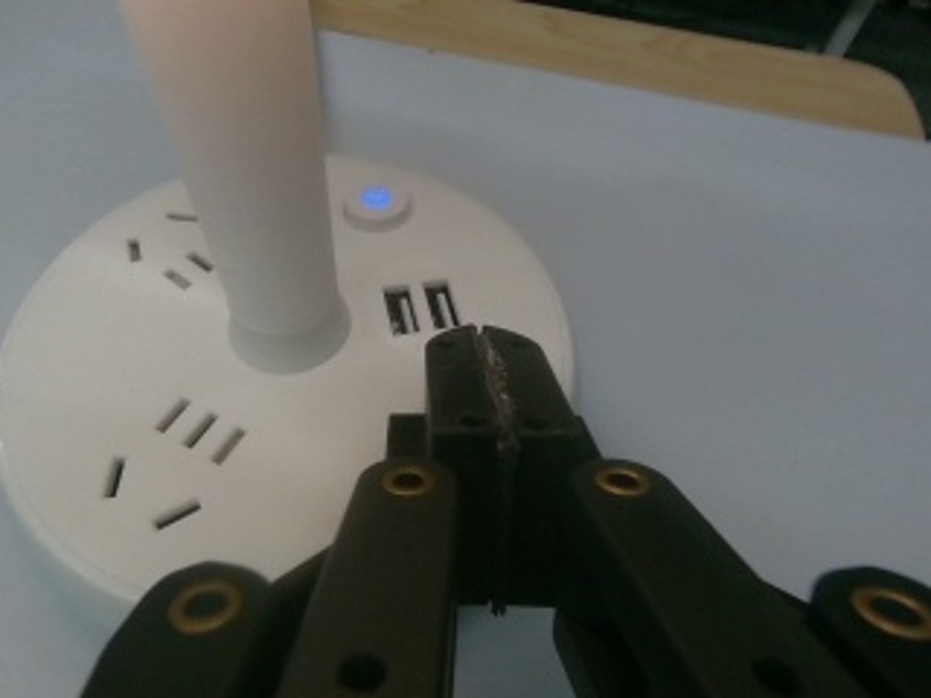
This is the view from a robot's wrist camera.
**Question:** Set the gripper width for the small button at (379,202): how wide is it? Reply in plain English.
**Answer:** The span of the small button at (379,202) from edge to edge is 1.4cm.

